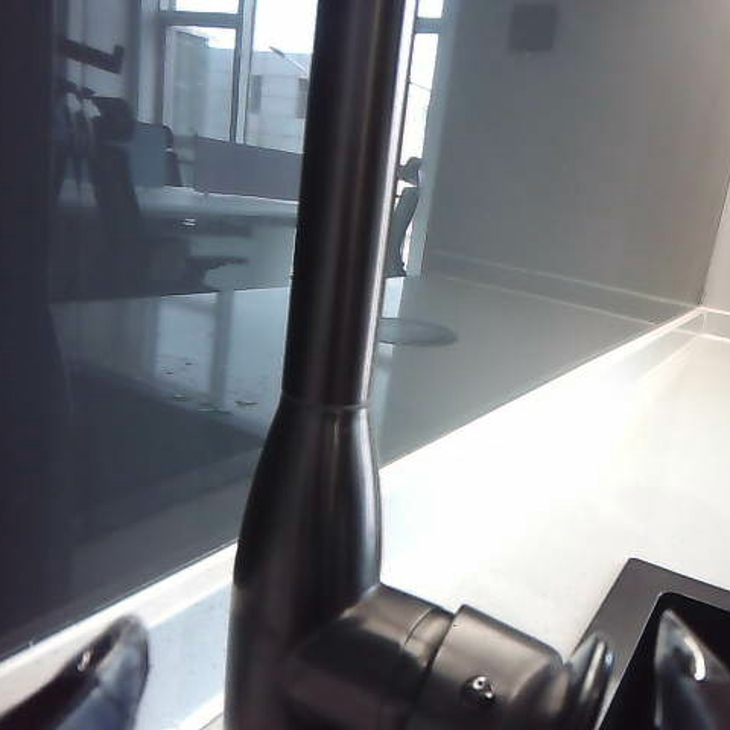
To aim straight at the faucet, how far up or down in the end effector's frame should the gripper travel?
73 millimeters down.
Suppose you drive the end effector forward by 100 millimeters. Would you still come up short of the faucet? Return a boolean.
False
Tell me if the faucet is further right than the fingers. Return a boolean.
False
